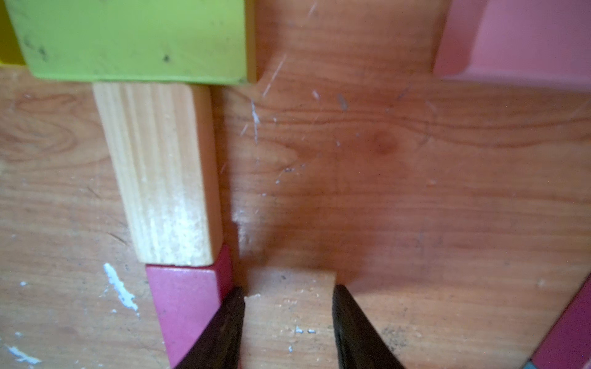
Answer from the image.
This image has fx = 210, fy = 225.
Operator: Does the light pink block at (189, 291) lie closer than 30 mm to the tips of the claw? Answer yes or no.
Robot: No
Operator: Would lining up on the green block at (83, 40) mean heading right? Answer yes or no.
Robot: No
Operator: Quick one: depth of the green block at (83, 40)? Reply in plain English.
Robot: Looks like 57 mm.
